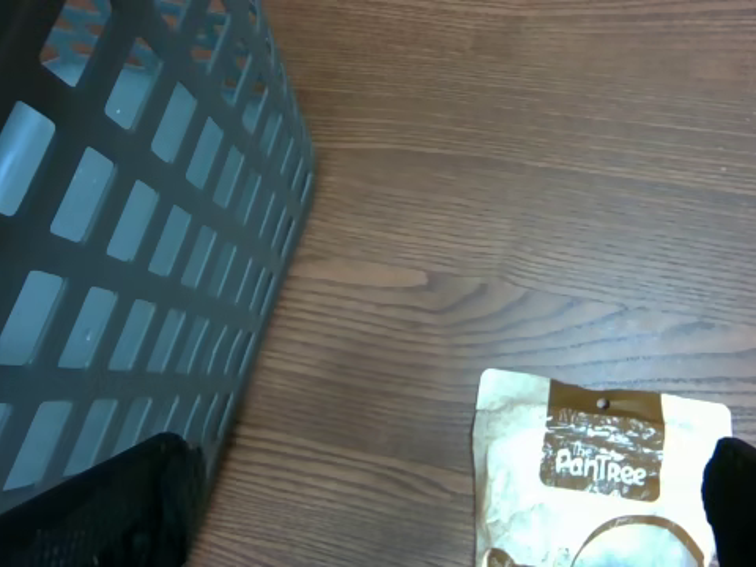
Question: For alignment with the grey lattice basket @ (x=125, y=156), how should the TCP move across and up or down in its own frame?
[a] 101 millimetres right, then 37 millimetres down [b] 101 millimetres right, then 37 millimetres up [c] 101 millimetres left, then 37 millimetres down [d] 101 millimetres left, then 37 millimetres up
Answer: [d]

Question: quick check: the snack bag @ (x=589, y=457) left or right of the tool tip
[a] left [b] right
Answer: [b]

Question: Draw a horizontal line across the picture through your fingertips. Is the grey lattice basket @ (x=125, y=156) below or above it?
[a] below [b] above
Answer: [b]

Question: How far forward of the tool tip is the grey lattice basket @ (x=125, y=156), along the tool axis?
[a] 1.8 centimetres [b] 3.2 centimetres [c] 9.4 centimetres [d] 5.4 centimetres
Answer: [c]

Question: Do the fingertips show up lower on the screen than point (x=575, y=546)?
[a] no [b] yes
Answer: [a]

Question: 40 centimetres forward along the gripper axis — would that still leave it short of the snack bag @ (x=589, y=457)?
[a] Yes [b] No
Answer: [b]

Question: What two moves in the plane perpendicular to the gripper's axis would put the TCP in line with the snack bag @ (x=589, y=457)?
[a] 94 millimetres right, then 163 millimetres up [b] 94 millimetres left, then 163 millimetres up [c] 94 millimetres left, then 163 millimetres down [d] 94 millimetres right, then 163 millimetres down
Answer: [d]

